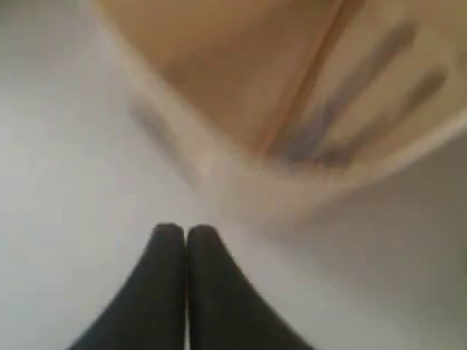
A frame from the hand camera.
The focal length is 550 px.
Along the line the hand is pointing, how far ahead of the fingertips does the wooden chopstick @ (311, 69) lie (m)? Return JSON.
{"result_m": 0.291}
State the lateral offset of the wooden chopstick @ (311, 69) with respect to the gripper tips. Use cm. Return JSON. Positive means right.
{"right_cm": 9.6}
